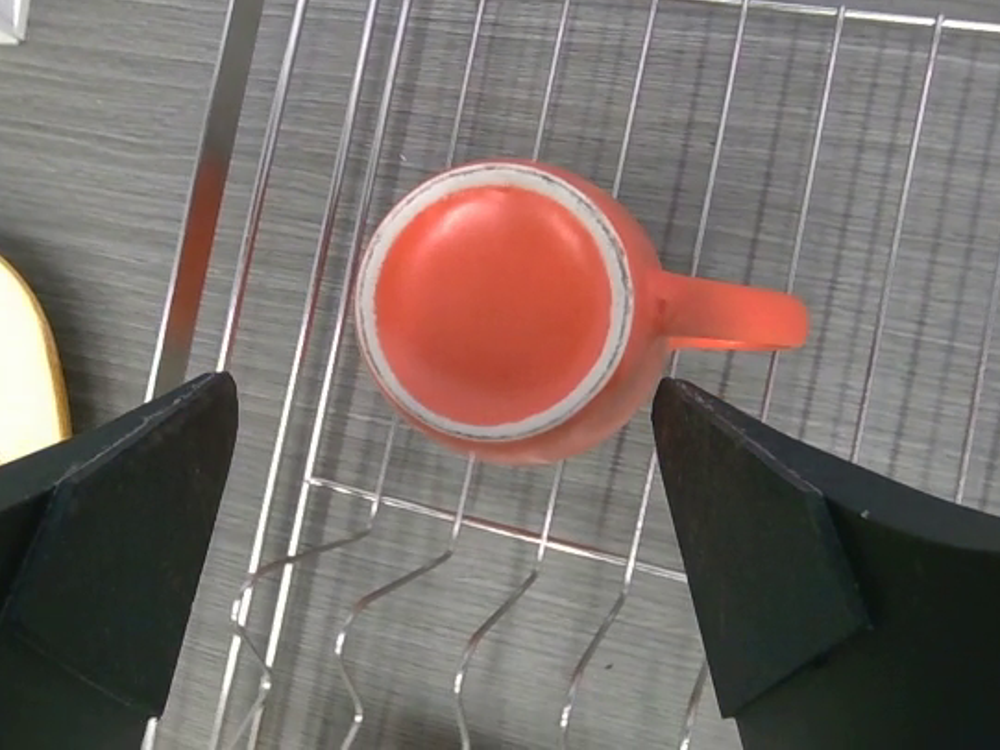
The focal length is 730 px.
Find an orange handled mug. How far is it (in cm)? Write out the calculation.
Position in the image: (522, 316)
Opposite edges: (491, 460), (629, 215)
Size in pixels = √((629 − 491)² + (460 − 215)²) = 281 px
Physical size ≈ 5.8 cm
Depth = focal length × physical size / size in pixels = 730 × 5.8 / 281 = 15.1 cm
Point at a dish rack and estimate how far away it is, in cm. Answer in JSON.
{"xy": [827, 150], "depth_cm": 25.6}
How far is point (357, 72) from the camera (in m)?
0.265
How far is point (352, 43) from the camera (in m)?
0.294
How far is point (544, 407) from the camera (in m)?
0.143
